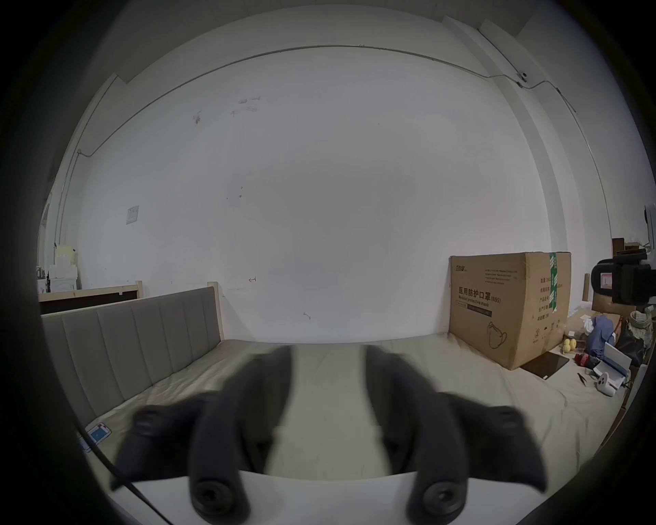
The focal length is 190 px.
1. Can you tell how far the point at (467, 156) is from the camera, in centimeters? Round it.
105cm
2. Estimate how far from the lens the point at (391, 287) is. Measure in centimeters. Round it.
110cm
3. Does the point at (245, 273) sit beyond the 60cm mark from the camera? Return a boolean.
true
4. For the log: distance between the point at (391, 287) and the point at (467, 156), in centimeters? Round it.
116cm
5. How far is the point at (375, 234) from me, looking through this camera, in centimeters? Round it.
110cm
